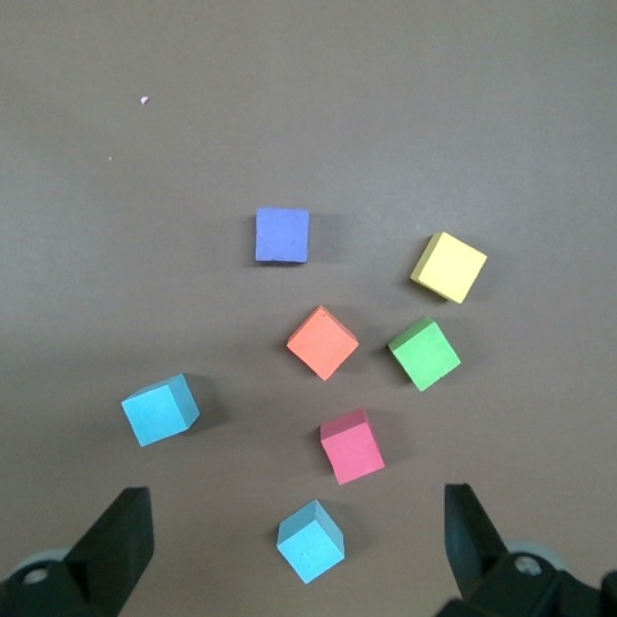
From the camera's perspective, is 'to the right of the purple block at pixel [282, 228]' a wrong description of where the yellow cube at pixel [447, 269] is?
no
To swap the yellow cube at pixel [447, 269] and the purple block at pixel [282, 228], which way should someone at the camera slide the purple block at pixel [282, 228], right or left?
right
Which one, the green block at pixel [422, 350] or the orange cube at pixel [321, 341], is not the leftmost of the two?
the green block
